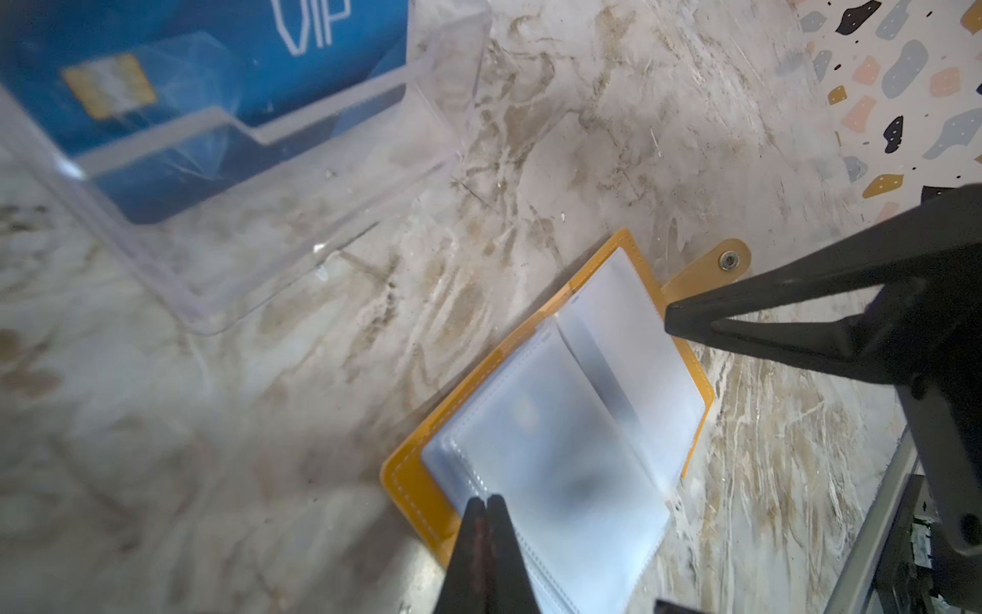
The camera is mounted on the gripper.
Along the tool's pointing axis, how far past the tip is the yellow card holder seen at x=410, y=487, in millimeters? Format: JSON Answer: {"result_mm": 9}
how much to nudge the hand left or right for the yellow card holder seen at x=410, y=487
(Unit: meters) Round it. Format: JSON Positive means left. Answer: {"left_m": 0.02}
